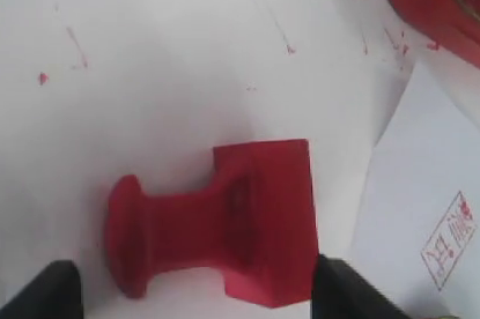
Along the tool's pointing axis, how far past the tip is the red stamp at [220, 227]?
35 mm
